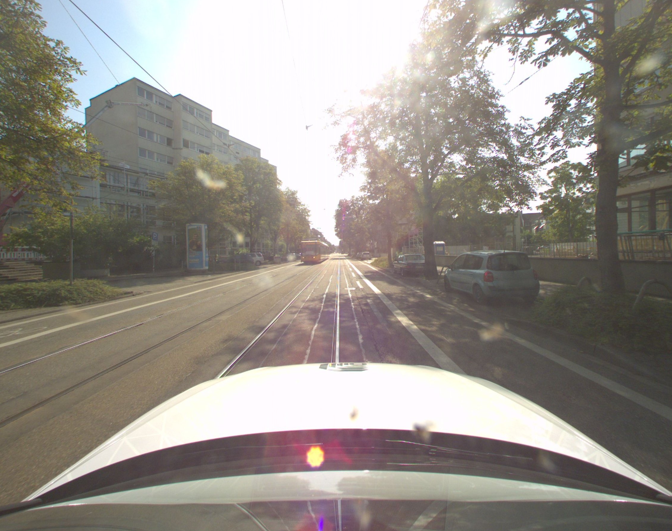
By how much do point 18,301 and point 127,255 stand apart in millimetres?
17011

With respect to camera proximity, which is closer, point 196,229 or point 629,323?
point 629,323

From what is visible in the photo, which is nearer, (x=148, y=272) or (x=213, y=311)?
(x=213, y=311)

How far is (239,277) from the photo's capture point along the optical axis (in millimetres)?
18553

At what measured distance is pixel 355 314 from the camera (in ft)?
22.8

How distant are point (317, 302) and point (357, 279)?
24.5 feet

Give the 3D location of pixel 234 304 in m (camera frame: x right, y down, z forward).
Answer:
(-3.06, 1.15, 8.83)

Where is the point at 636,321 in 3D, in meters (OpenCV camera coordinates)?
(4.63, 0.84, 4.45)

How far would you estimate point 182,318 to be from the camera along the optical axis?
6895mm

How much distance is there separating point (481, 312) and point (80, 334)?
29.1 feet

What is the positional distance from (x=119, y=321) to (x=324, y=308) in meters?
4.84

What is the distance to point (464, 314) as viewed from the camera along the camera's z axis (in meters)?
7.16

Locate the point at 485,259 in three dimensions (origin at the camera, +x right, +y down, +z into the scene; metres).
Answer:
(4.39, -0.19, 8.45)

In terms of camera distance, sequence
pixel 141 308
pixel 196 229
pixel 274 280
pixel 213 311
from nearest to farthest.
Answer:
pixel 213 311 < pixel 141 308 < pixel 274 280 < pixel 196 229

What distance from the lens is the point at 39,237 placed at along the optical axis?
16174 mm

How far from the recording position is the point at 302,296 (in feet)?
32.1

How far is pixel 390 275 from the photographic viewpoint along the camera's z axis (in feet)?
60.8

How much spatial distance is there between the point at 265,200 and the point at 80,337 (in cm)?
3100

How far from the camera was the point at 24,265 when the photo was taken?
66.7ft

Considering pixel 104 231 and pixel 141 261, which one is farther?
pixel 141 261

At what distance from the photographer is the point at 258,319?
6.71 metres

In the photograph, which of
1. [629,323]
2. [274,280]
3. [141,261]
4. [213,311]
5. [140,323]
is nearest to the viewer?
[629,323]

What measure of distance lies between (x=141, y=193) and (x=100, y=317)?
3489cm
